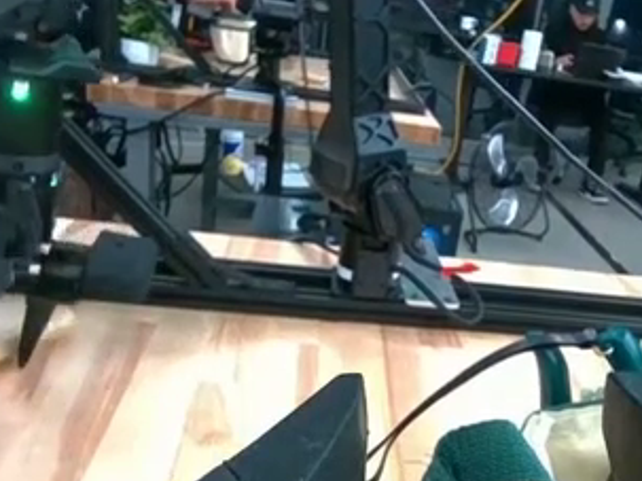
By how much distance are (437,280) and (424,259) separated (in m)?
0.023

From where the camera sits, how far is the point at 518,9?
364.8cm

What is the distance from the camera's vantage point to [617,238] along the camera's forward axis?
3.224m

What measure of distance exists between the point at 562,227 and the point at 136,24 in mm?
2297

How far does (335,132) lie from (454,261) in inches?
9.67

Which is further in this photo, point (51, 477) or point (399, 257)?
point (399, 257)

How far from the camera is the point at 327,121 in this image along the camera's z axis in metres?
0.571

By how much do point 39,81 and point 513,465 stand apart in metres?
0.354

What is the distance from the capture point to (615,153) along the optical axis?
391.9 centimetres

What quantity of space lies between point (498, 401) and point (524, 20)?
3504 millimetres

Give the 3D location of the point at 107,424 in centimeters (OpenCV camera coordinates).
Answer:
(-13.2, 11.7, 45.2)

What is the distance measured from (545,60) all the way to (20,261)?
3.475m

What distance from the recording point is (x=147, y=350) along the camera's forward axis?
54.0 cm

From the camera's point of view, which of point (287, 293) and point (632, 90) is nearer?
point (287, 293)

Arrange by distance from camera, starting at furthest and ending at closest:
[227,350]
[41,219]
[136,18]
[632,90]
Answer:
[632,90] → [136,18] → [227,350] → [41,219]

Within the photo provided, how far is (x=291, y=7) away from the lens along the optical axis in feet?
4.612

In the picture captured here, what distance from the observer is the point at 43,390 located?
1.582ft

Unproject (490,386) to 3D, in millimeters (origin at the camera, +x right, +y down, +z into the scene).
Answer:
(135, 116, 524)

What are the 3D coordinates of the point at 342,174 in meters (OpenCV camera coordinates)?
(0.020, -0.052, 0.564)

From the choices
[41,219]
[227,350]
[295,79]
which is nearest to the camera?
[41,219]

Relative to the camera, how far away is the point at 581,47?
349.3 centimetres

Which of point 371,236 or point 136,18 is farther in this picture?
point 136,18

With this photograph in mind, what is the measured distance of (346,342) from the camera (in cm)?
57.4
